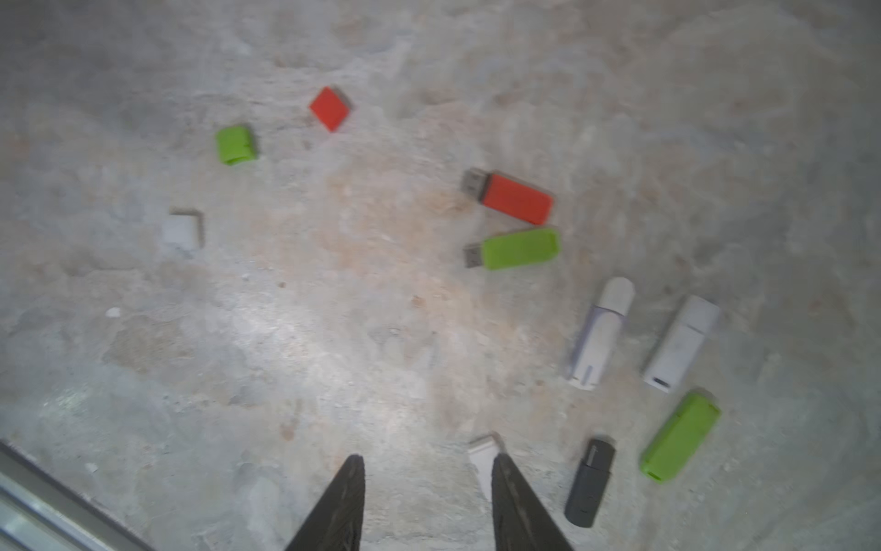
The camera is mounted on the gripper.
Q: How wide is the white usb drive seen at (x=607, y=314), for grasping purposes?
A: 21 mm
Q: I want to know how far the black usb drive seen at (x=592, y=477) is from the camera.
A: 203 mm
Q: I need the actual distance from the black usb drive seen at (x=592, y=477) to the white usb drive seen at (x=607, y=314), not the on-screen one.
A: 102 mm
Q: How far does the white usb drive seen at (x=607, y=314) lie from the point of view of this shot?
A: 187 mm
